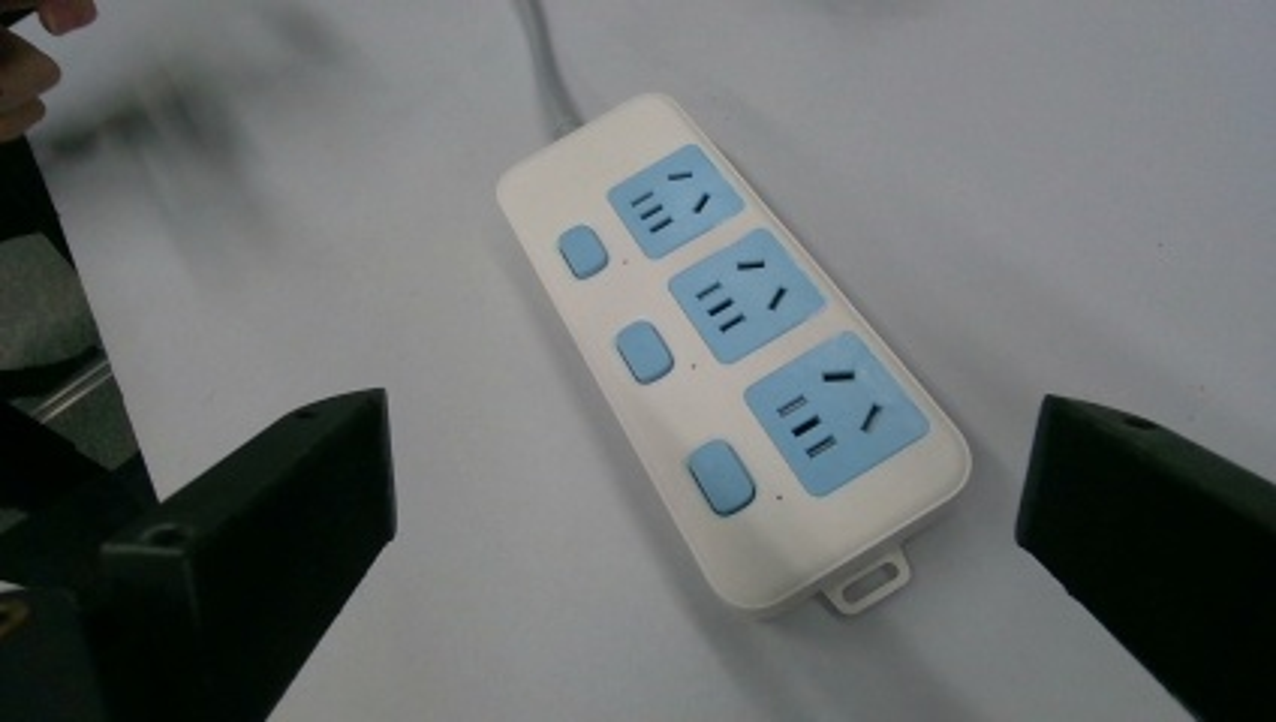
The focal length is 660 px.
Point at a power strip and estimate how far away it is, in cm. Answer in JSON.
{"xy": [805, 452], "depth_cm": 16.1}
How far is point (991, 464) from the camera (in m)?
0.178
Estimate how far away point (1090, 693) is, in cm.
15.0
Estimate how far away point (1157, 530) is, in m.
0.071
